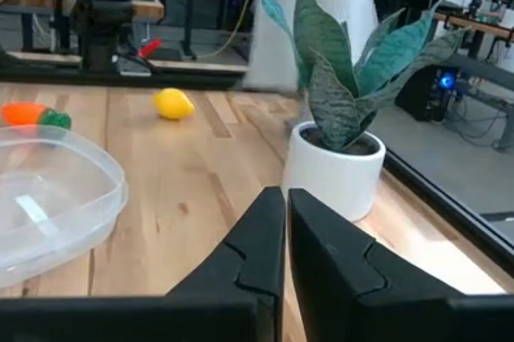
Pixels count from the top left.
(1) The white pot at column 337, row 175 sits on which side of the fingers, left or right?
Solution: Right.
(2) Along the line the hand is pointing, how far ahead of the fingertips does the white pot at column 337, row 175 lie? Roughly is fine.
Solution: ~0.28 meters.
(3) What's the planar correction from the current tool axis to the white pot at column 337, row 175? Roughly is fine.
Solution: Right by 0.07 meters / down by 0.13 meters.
